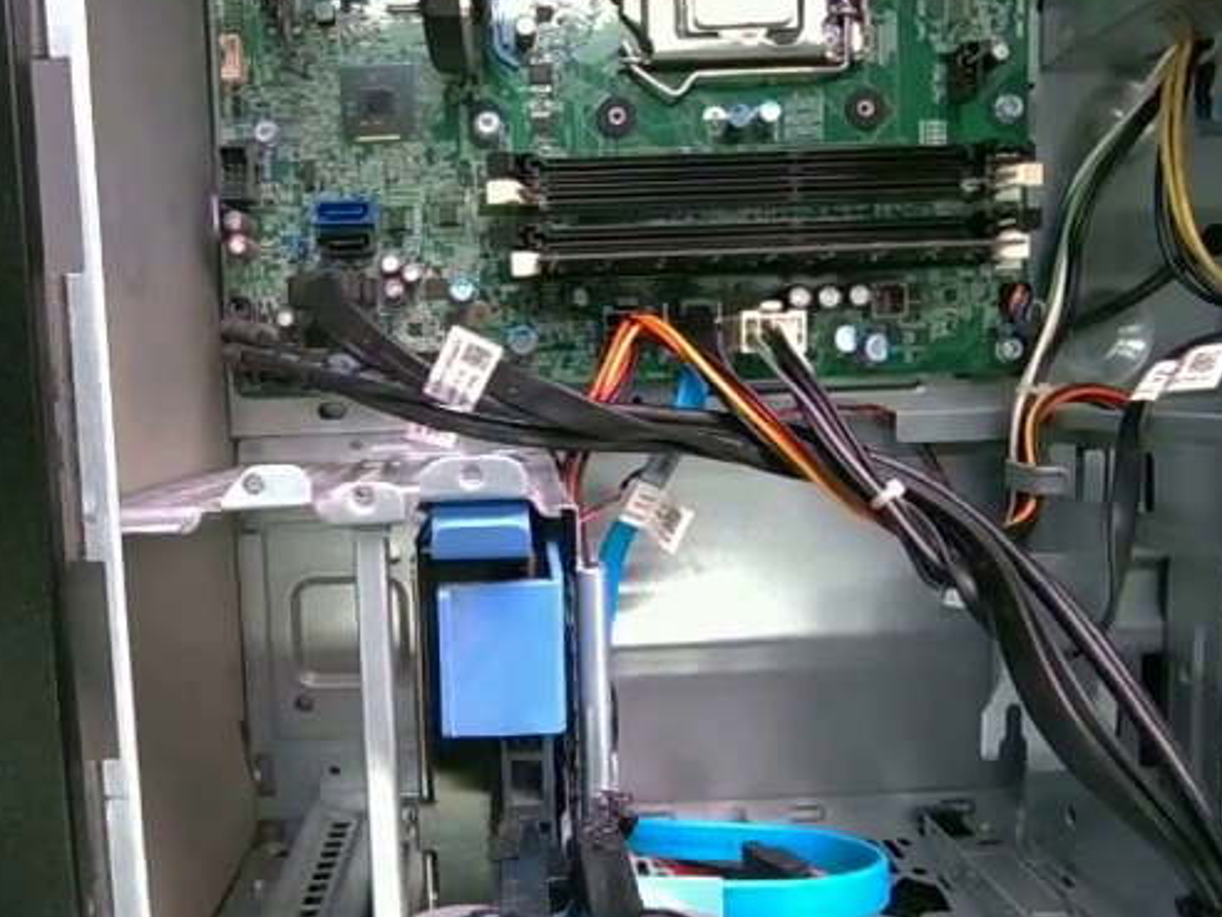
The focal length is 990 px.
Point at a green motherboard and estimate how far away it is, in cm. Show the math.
Location: (336, 103)
Opposite edges: (219, 124), (1027, 124)
Span in pixels = 1027 - 219 = 808 px
Physical span ~ 24.2 cm
Depth = focal length * physical span / span in pixels = 990 * 24.2 / 808 = 29.7 cm
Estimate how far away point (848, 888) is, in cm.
17.0
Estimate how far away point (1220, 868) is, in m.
0.195
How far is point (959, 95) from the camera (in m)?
0.289
